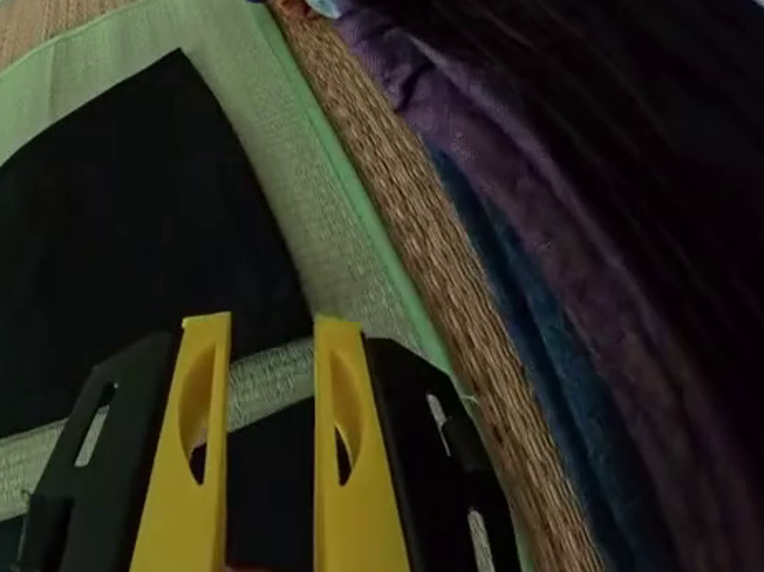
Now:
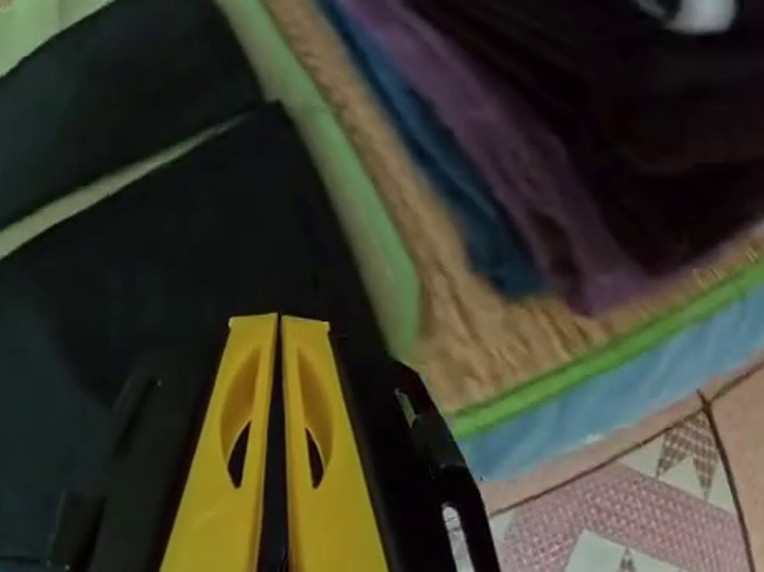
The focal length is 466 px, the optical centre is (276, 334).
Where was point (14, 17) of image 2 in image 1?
[0, 94]
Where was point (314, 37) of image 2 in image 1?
[405, 183]
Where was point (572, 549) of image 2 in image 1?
out of view
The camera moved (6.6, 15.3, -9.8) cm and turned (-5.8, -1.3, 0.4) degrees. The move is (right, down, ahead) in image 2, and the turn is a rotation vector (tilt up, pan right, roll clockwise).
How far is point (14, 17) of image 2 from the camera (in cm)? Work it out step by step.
Match in image 1: (0, 94)
Lens distortion: too large to triangulate
Depth ≈ 63.7 cm
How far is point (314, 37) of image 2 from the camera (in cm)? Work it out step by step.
Match in image 1: (405, 183)
Lens distortion: too large to triangulate
Depth ≈ 41.8 cm
